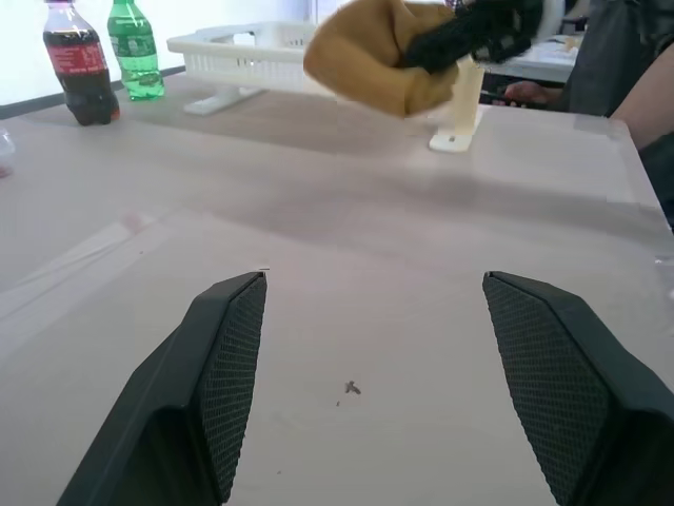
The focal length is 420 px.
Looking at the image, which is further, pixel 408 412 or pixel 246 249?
pixel 246 249

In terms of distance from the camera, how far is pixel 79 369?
20.7 cm

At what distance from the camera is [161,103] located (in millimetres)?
628

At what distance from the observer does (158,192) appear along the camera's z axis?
37.3 centimetres

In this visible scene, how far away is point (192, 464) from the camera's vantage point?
6.2 cm

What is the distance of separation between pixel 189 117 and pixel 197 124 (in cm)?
3.9

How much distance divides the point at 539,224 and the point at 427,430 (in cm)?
21.8

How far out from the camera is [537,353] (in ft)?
0.254

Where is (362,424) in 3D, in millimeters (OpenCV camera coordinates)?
(11, 74, 180)

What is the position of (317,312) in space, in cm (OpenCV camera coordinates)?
(-1.2, 3.3, 23.8)

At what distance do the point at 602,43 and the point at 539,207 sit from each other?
683mm

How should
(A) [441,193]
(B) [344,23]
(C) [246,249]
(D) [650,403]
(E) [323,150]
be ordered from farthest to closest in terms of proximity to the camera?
(E) [323,150]
(A) [441,193]
(C) [246,249]
(B) [344,23]
(D) [650,403]

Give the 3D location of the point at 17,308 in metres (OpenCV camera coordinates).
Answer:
(-0.193, 0.032, 0.245)

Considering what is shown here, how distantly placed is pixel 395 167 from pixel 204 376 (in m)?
0.379

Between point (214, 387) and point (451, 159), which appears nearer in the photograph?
point (214, 387)

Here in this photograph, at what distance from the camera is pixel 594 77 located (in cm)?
81.5

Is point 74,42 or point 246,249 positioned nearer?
point 246,249

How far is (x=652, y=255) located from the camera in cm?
29.2

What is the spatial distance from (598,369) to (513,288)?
2.5 centimetres

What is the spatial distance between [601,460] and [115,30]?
70.1 centimetres

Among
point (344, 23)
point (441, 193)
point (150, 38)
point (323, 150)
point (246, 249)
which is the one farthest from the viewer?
point (150, 38)

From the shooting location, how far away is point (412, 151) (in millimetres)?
454

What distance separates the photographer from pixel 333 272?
0.271 meters
